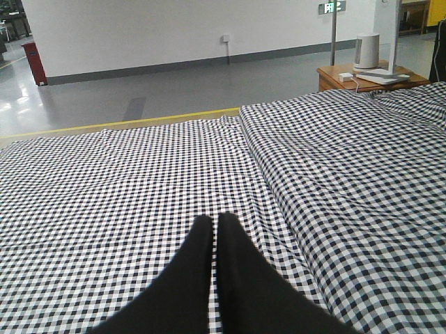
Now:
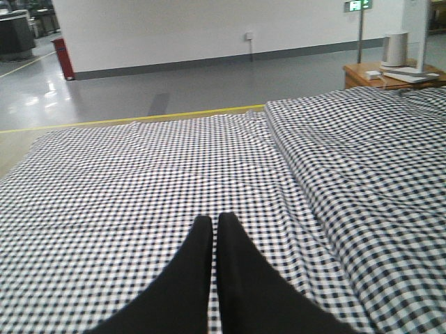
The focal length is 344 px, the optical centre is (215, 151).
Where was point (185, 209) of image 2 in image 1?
[155, 222]
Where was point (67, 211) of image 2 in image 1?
[30, 228]
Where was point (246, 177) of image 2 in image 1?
[219, 186]
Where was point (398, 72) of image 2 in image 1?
[370, 74]
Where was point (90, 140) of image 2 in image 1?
[57, 150]
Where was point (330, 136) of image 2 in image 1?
[304, 141]
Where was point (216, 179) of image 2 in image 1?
[189, 189]
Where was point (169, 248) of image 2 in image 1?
[137, 267]
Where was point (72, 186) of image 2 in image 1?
[36, 201]
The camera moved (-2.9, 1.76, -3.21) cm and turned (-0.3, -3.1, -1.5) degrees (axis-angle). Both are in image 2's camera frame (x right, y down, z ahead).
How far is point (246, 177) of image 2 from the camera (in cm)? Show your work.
Same point in image 1: (219, 186)
Lens distortion: small
With the camera's turn undone = (219, 186) rotated by (0.3, 3.1, 1.5) degrees = (237, 185)
Parallax in x = 237 - 246 = -9 px, too small to triangulate
Depth by eye ≈ 102.7 cm
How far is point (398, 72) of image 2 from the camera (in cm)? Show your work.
Same point in image 1: (370, 74)
Lens distortion: small
With the camera's turn undone = (370, 74) rotated by (0.3, 3.1, 1.5) degrees = (395, 74)
Parallax in x = 395 - 398 = -3 px, too small to triangulate
Depth by eye ≈ 176.3 cm
